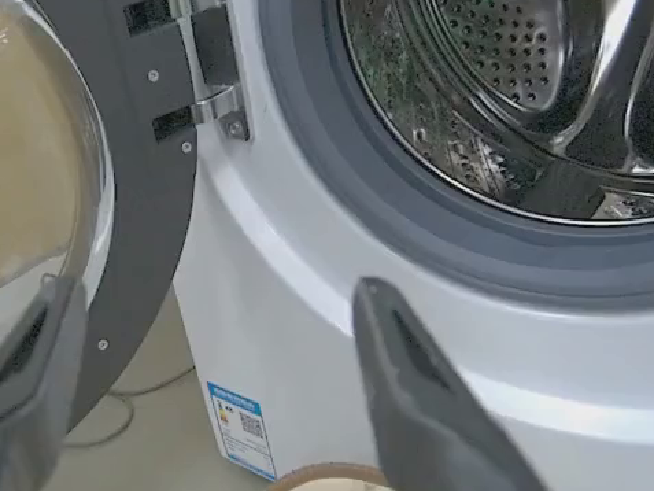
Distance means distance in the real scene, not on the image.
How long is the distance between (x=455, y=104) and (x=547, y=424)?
0.438m

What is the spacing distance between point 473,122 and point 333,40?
36.2 cm

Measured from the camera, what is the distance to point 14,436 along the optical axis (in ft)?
0.245

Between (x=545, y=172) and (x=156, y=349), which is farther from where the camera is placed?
(x=156, y=349)

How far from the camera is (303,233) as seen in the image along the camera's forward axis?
52.7 centimetres

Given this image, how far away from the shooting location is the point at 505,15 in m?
0.765

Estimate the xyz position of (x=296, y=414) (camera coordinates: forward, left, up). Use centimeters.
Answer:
(61.3, 2.8, -15.4)

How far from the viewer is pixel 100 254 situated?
44.9 centimetres

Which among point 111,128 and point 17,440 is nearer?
point 17,440

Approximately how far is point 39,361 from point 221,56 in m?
0.416

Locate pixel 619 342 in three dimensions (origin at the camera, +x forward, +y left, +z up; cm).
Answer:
(42.7, -16.9, -5.7)

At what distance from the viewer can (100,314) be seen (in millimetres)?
462

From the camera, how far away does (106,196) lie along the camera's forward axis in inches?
17.32

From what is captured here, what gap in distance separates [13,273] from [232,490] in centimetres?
43.9

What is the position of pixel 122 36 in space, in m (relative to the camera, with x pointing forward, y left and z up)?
(0.415, 0.129, 0.134)

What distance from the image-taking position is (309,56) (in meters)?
0.461

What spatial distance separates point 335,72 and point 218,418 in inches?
15.45

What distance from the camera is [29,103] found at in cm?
37.9

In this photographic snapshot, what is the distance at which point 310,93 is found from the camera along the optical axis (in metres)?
0.465

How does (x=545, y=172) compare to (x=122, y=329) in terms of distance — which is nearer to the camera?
(x=122, y=329)

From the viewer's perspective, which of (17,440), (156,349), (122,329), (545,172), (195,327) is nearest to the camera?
(17,440)

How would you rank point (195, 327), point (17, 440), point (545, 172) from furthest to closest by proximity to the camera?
point (545, 172) > point (195, 327) > point (17, 440)

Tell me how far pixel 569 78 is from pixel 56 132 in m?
0.559
